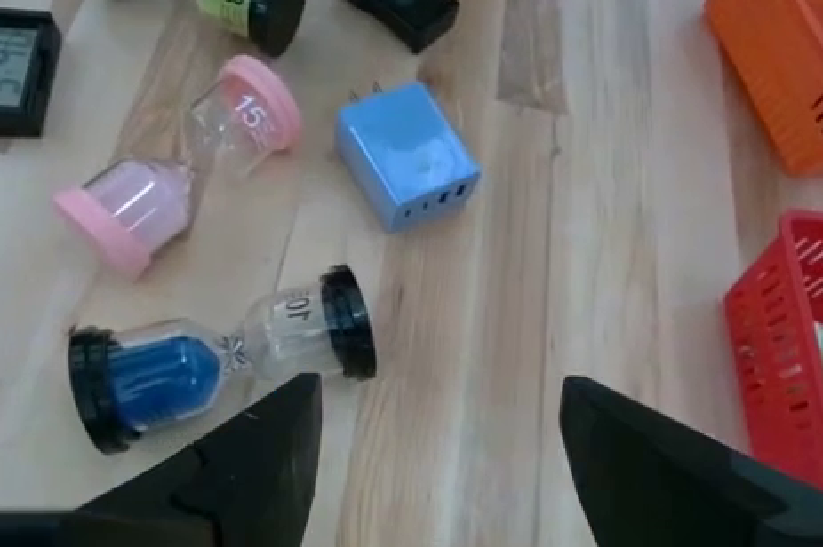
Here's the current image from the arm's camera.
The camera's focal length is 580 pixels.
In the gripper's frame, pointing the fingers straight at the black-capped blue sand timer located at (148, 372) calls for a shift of 93 mm to the left and 37 mm down.
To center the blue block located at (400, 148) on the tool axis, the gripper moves 5 mm to the left and 29 mm up.
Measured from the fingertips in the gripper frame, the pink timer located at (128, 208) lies 110 mm to the left, 11 mm up and 122 mm forward.
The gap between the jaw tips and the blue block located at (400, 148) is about 169 mm.
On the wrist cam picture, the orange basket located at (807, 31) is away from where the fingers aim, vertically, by 80 mm up.
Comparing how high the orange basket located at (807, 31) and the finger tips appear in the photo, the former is higher.
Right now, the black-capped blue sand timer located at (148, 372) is 128 mm from the gripper tips.
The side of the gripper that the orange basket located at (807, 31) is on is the right.
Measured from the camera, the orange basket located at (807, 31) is 276 mm away.
